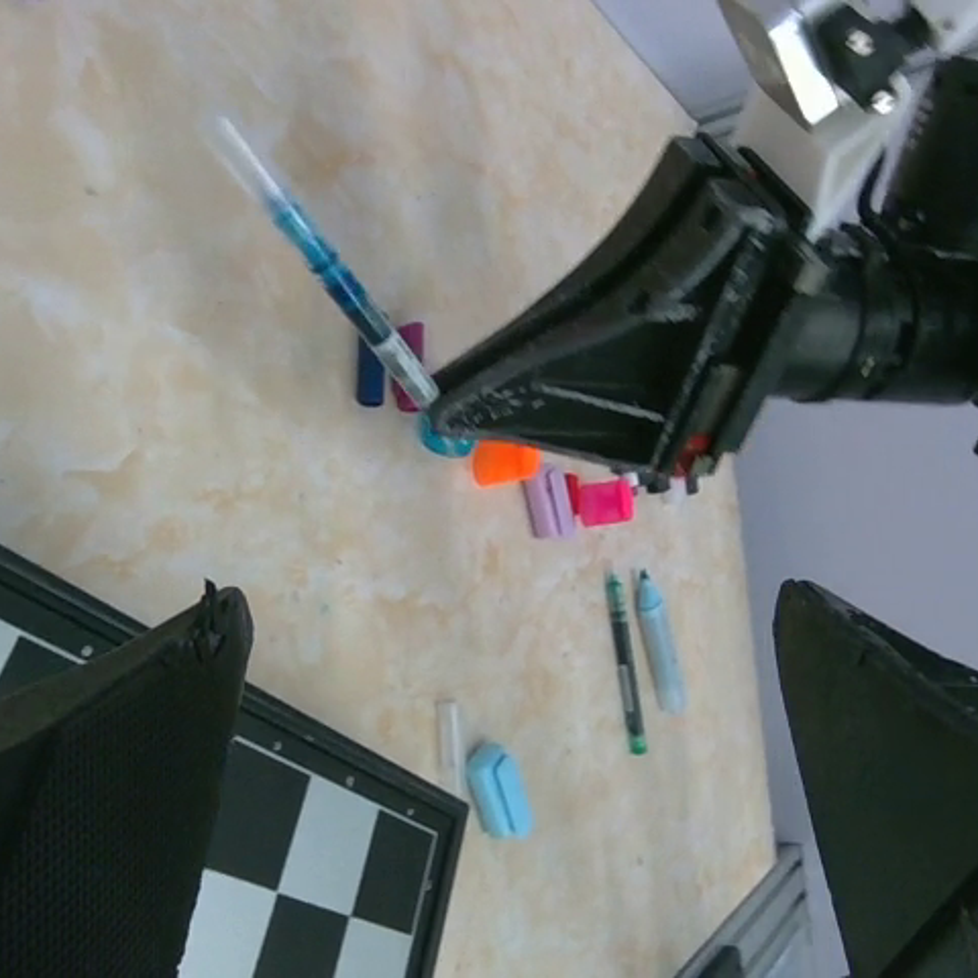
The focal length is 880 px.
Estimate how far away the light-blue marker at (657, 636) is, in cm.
61.7
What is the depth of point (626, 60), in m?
0.721
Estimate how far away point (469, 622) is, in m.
0.430
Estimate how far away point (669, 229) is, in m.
0.283
